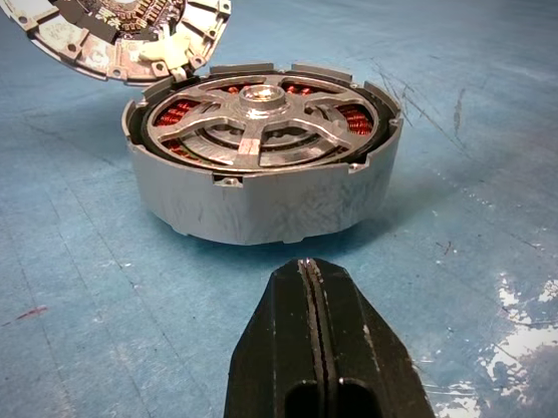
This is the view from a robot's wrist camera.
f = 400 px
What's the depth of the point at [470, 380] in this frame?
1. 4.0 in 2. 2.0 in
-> 1
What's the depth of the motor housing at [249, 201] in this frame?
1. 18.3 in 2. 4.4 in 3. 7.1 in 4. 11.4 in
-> 2
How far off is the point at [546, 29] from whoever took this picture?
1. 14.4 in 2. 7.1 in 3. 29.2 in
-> 1
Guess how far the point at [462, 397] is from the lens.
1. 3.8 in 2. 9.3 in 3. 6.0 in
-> 1
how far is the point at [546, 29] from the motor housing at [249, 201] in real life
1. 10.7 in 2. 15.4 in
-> 2
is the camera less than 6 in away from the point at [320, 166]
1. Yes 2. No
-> 1
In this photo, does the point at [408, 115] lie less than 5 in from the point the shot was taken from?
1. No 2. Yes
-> 1
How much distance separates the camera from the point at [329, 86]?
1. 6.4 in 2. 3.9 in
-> 1
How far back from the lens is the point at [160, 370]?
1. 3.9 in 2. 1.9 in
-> 1
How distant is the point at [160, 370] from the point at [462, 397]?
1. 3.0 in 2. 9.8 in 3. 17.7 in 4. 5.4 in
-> 1
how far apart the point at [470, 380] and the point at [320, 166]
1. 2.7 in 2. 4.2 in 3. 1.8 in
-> 1
